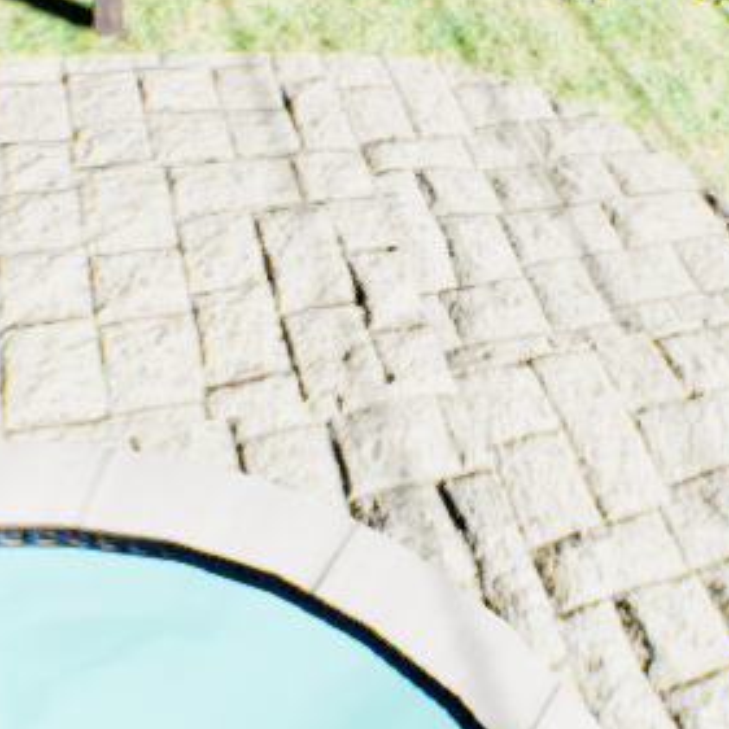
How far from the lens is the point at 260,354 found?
392cm

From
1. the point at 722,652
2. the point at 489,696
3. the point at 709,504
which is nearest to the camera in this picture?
the point at 489,696

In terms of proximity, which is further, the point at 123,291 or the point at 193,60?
the point at 193,60

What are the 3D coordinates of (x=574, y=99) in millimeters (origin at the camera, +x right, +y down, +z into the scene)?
(1467, -1841, 5412)

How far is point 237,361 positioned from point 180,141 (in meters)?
1.46

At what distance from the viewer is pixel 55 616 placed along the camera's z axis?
437 centimetres

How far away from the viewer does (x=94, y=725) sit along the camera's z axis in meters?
5.85

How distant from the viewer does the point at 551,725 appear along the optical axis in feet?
10.5

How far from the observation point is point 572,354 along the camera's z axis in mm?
4186

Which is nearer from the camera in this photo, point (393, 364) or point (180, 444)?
point (180, 444)

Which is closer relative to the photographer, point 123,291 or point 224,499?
point 224,499

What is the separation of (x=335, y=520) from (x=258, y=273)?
51.7 inches

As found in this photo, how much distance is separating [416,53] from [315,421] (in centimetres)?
292

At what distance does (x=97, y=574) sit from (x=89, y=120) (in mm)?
2304

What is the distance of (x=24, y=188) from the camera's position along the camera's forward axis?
4.24m

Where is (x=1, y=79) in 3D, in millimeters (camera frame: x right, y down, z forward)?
(-1959, -1589, 4632)

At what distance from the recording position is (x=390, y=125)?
4.94 m

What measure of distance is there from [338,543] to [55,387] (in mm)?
1337

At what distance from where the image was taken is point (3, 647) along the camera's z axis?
4.68 meters

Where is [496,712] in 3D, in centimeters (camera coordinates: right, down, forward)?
(50, 121, 321)

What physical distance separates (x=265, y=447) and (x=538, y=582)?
125cm

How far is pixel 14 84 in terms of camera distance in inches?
182

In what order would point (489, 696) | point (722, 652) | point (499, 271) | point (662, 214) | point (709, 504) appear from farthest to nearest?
point (662, 214)
point (499, 271)
point (709, 504)
point (722, 652)
point (489, 696)
